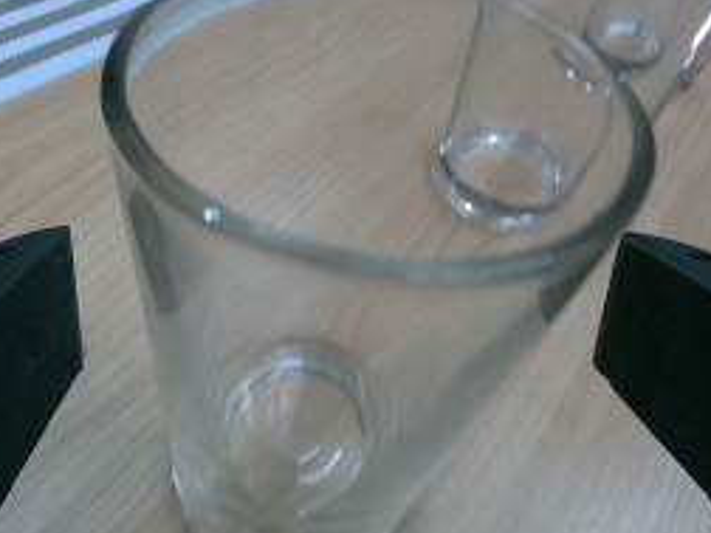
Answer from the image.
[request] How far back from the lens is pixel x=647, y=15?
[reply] The camera is 15.7 cm from pixel x=647, y=15.
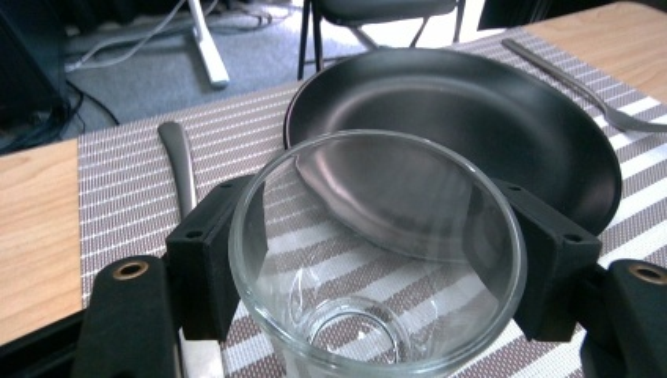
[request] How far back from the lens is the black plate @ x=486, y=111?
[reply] The camera is 26.5 cm from the black plate @ x=486, y=111.
